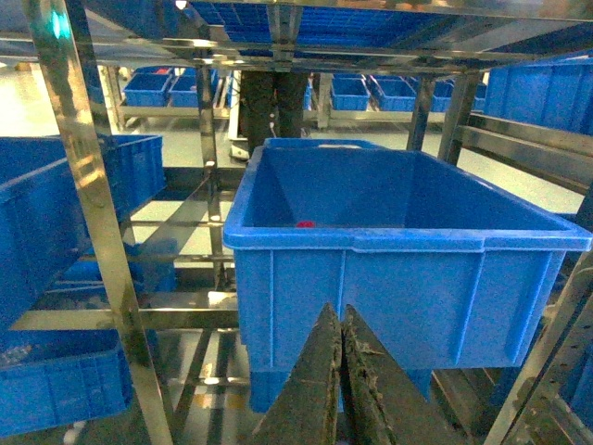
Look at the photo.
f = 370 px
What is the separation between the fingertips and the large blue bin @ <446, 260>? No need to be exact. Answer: My estimate: 11 in.
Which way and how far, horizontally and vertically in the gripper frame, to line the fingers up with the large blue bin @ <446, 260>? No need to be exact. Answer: Go 5 in right and 5 in down.
